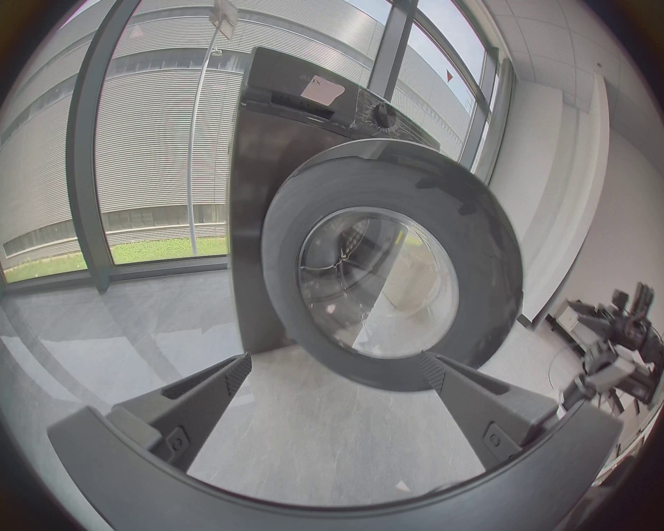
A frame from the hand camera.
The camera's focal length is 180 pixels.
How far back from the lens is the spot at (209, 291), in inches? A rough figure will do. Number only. 31
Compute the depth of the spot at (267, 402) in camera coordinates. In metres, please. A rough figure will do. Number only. 0.46
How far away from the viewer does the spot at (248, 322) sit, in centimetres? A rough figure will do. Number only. 47
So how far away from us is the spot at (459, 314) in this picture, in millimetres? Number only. 222
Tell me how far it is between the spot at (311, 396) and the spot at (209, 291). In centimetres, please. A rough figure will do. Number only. 68
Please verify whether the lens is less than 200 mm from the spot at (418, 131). no
